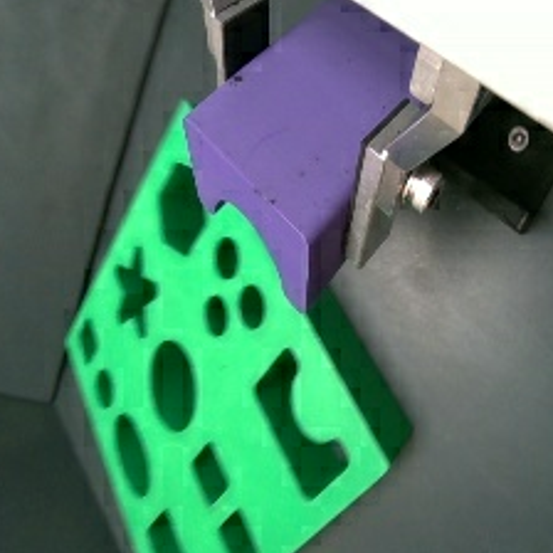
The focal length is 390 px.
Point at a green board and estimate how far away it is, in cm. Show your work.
Pixel: (233, 423)
Edges: (106, 260), (315, 532)
Span in pixels = √((315 − 106)² + (532 − 260)²) = 343 px
Actual span ≈ 23.7 cm
Depth = focal length × actual span ÷ span in pixels = 390 × 23.7 ÷ 343 = 26.9 cm
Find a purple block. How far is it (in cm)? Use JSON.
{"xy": [280, 141], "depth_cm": 13.6}
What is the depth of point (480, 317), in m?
0.222
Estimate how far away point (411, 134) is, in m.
0.107
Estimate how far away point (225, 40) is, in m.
0.150
